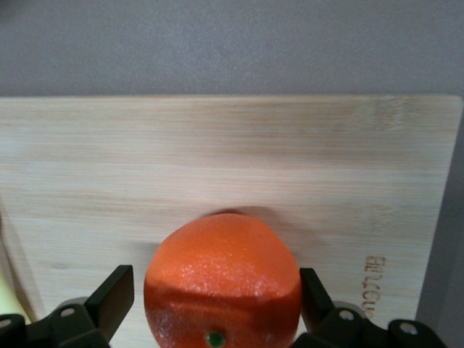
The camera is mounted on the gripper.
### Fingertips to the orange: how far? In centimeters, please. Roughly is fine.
~6 cm

